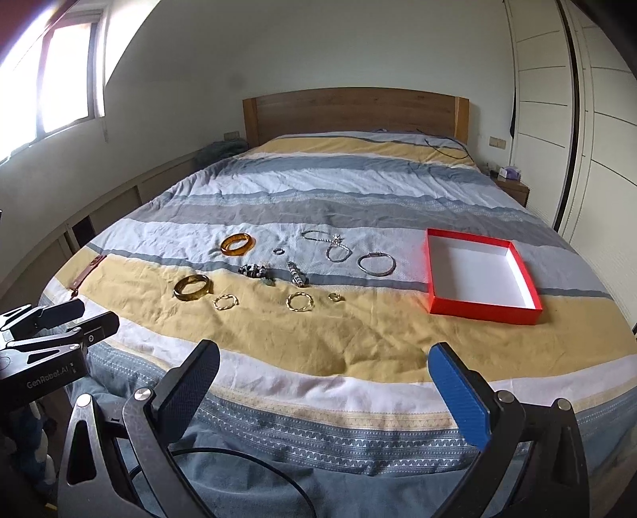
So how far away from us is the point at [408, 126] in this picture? ~1.58 m
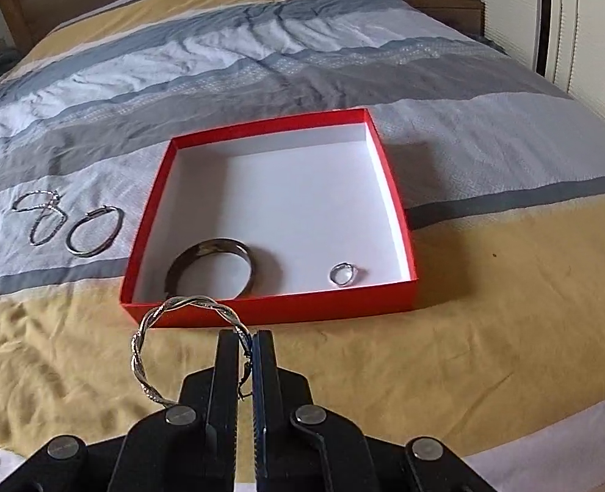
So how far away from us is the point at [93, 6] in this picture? ~1.37 m
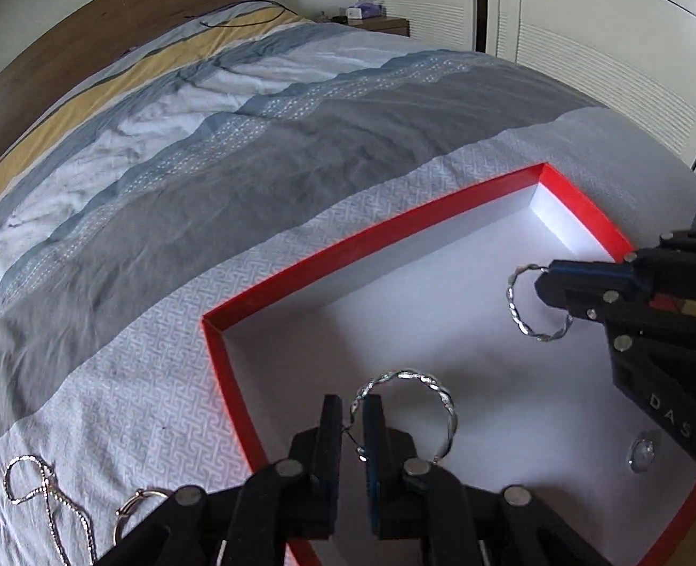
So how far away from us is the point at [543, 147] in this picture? ~0.23 m
